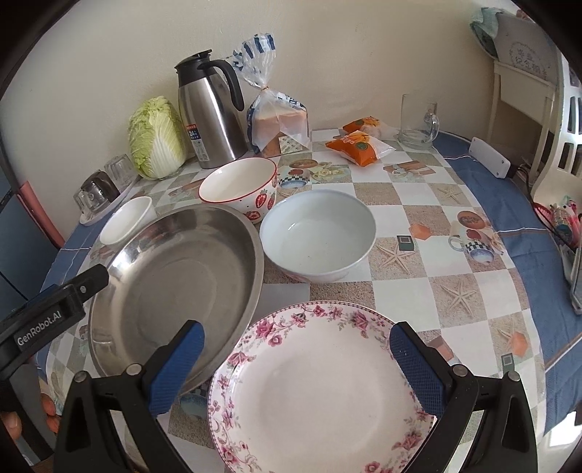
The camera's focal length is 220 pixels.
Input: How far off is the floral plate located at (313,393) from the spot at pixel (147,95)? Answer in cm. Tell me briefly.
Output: About 77.8 cm.
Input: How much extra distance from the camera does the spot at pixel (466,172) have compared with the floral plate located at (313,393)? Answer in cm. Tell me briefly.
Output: My estimate is 16.2 cm.
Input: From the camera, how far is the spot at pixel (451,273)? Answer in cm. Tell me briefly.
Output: Maybe 21.5 cm.
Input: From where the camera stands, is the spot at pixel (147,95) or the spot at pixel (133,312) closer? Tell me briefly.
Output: The spot at pixel (133,312), it seems.
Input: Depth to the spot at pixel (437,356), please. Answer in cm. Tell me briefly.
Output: I'd estimate 6.9 cm.
